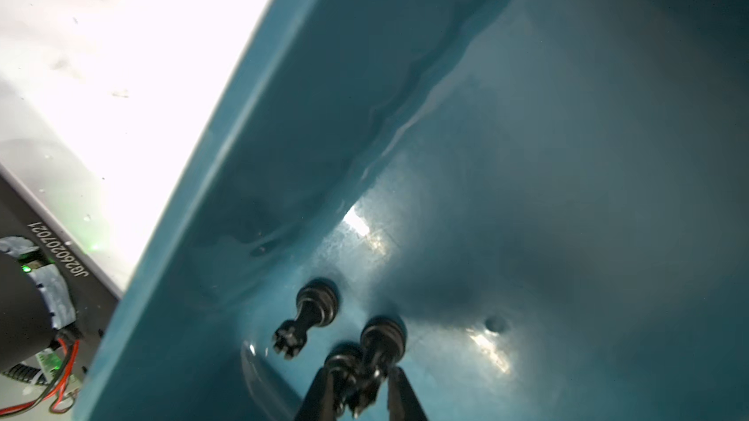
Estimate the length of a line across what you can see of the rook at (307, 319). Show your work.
Physical span ~ 3.0 cm
Edges: (285, 357), (328, 285)
Span in pixels = sqrt((328 - 285)**2 + (357 - 285)**2) = 84 px
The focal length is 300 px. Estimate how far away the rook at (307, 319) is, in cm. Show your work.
Depth = focal length * physical span / span in pixels = 300 * 3.0 / 84 = 10.7 cm
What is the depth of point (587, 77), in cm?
8.0
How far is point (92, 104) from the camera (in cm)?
14.2
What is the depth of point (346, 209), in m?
0.110
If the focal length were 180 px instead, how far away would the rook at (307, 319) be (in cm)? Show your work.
Depth = focal length * physical span / span in pixels = 180 * 3.0 / 84 = 6.4 cm
